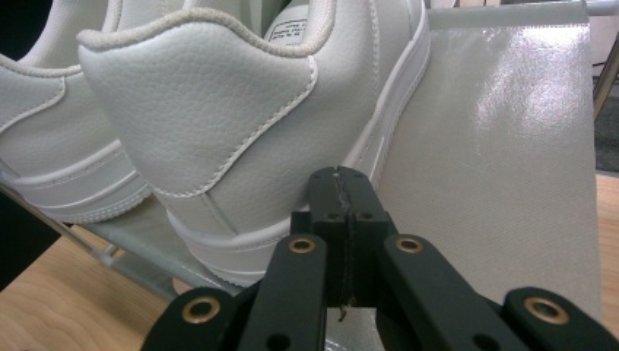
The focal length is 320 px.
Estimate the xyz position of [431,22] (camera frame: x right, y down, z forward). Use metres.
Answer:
(0.095, -0.118, 0.245)

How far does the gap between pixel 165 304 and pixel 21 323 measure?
194mm

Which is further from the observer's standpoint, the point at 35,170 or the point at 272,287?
the point at 35,170

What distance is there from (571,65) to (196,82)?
0.698 ft

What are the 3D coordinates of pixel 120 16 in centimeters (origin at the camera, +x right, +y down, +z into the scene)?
(-9.6, -8.1, 16.1)

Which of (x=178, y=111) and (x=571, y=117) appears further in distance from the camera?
(x=571, y=117)

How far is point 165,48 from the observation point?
0.275 ft

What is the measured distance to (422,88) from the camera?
0.675ft

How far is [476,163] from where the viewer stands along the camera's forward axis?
6.49 inches

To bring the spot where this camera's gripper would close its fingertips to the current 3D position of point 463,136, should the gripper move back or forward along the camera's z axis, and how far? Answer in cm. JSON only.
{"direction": "forward", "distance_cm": 6.4}

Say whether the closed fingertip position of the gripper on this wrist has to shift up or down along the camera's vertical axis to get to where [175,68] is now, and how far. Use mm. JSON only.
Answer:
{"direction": "up", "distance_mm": 35}

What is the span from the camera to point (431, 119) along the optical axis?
0.19m

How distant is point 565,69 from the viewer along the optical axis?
0.18 meters

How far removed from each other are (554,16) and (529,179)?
13.6cm

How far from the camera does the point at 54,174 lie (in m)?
0.16

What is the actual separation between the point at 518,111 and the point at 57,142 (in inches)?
9.46

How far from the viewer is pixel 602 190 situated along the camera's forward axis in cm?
31.4

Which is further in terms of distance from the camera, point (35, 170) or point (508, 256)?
point (35, 170)

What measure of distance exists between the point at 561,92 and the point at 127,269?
45.3cm

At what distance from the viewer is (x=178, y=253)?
16.0 cm

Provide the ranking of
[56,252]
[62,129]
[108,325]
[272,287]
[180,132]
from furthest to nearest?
[56,252], [108,325], [62,129], [180,132], [272,287]

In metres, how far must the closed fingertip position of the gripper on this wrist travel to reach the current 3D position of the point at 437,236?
0.06

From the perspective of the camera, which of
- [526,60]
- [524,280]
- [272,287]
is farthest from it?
[526,60]

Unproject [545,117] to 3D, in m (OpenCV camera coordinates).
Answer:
(0.126, -0.030, 0.167)

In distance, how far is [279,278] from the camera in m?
0.06

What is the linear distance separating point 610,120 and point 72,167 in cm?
168.1

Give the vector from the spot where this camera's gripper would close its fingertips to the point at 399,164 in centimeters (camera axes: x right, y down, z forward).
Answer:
(4.2, -1.2, 6.7)
